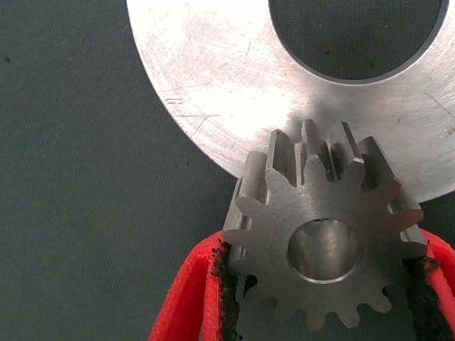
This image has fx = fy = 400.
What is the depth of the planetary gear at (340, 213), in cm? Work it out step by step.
Real span ≈ 3.6 cm
Opposite edges: (249, 275), (395, 177)
Span in pixels = √((395 − 249)² + (275 − 177)²) = 176 px
Distance = focal length × real span / span in pixels = 400 × 3.6 / 176 = 8.2 cm
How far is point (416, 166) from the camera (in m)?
0.130
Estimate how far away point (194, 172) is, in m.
0.141
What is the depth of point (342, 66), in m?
0.127
